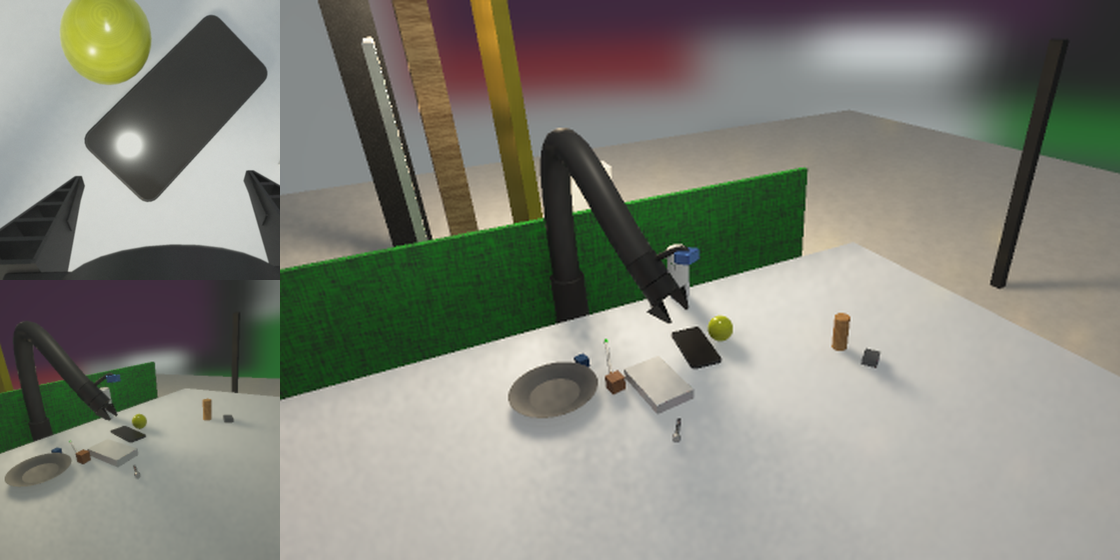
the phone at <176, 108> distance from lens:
17.7 centimetres
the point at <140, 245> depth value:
17.7 centimetres
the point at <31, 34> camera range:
17.9 centimetres
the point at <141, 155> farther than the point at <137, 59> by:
3.0 centimetres
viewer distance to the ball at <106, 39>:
12.8 centimetres
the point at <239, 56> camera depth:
18.3 centimetres
